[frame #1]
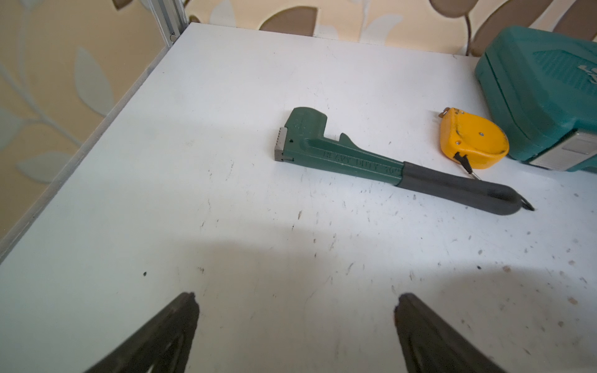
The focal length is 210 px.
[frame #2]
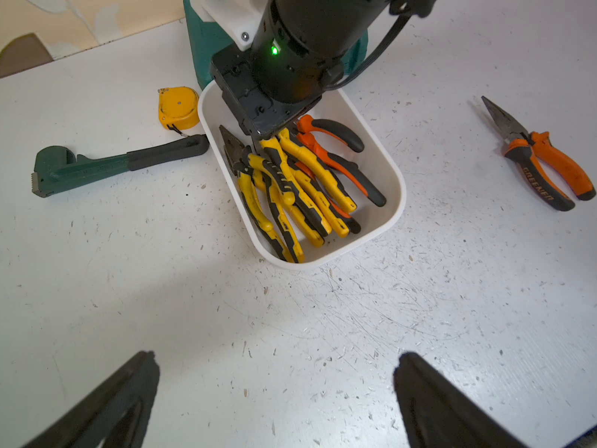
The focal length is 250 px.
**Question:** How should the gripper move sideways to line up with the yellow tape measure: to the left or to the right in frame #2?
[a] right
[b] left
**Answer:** b

